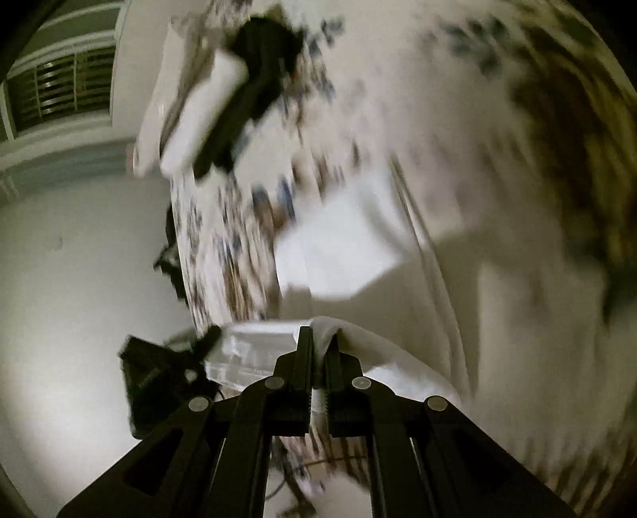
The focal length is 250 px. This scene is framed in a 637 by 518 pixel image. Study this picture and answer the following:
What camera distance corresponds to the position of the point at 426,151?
13.6 centimetres

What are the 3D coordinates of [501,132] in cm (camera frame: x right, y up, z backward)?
(10.9, 8.0, -9.8)

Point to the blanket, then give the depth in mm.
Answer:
(457, 120), 115 mm

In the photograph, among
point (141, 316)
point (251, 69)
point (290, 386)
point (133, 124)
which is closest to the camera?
point (290, 386)

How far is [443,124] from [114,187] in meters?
2.502

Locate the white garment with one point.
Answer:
(338,256)

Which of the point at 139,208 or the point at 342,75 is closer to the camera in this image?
the point at 342,75

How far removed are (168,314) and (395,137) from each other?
2.254m

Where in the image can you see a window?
(59, 83)

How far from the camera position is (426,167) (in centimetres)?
13.8

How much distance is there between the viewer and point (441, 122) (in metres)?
0.123

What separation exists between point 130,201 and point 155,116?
2001mm

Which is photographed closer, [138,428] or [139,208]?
[138,428]

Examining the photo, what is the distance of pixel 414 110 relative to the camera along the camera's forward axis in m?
0.134

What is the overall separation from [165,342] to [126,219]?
3.780 feet

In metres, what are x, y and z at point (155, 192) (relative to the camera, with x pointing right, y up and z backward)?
(-1.495, 0.681, -1.805)

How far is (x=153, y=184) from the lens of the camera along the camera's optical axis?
5.889 feet

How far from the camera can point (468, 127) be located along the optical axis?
112 millimetres

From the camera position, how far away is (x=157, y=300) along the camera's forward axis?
1804 millimetres

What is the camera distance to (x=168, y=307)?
6.101 ft
